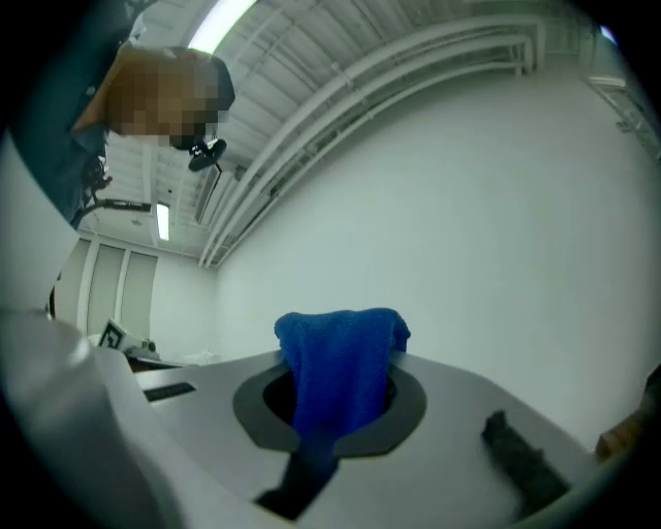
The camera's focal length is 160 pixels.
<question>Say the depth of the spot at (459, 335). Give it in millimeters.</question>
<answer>about 532mm</answer>
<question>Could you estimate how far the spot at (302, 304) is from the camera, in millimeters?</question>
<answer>about 1204mm</answer>
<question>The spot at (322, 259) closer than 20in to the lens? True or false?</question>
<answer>false</answer>
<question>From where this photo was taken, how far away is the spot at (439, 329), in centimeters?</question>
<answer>about 59.3cm</answer>
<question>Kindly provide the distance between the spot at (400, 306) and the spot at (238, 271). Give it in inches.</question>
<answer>about 98.5in</answer>
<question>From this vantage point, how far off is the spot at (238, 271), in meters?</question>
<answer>about 2.342m</answer>
